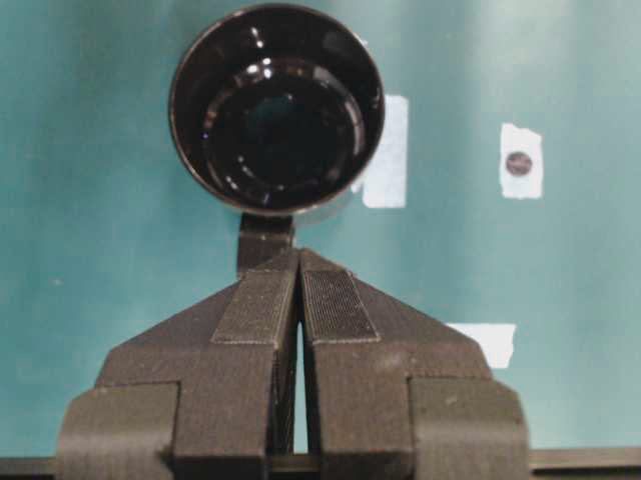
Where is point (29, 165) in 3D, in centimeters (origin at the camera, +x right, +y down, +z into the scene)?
(-12.3, -3.1, 28.0)

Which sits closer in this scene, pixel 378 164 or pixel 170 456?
pixel 170 456

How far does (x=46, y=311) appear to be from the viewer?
0.273m

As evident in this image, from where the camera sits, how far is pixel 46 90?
0.284m

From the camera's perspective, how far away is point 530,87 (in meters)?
0.279

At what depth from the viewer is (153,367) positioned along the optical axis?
0.082m

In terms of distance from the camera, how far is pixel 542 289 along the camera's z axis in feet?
0.884

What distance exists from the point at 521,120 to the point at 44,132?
21.0cm

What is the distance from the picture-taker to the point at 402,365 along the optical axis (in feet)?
0.267

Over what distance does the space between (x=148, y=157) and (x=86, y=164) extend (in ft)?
0.091

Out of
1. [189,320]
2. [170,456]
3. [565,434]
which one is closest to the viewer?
[170,456]

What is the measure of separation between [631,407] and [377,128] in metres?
0.163

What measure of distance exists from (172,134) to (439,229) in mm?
122

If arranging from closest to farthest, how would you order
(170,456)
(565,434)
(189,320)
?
(170,456) → (189,320) → (565,434)

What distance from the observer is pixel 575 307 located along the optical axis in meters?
0.268

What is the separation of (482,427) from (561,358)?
21.4 cm

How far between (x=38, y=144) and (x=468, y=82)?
19.2cm

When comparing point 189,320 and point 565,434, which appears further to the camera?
point 565,434

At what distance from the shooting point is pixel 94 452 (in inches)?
2.80

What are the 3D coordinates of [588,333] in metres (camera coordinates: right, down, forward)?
(0.117, 0.041, 0.267)

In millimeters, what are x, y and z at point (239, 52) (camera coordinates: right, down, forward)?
(-26, -71, 245)

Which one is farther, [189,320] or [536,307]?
[536,307]

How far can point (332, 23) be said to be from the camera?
0.219m
